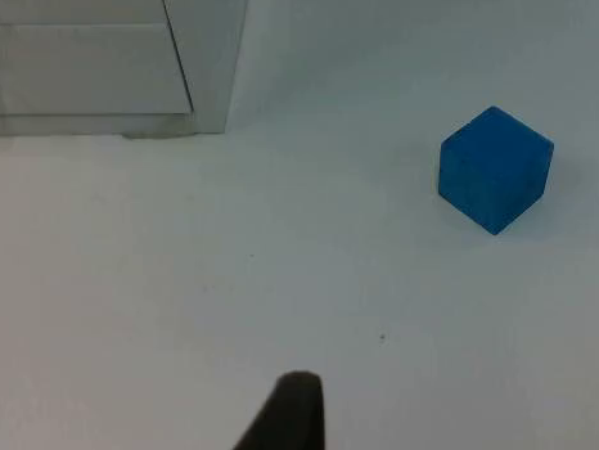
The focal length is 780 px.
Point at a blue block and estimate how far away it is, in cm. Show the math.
Location: (496, 160)
Endpoints: (461, 211), (524, 125)
Size in the image = √((524 - 461)² + (211 - 125)²) = 107 px
Real size ≈ 6.5 cm
Distance from the camera = focal length × real size / size in the image = 780 × 6.5 / 107 = 47.4 cm
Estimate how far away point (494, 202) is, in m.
0.460
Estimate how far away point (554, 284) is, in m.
0.458
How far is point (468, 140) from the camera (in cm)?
46.6
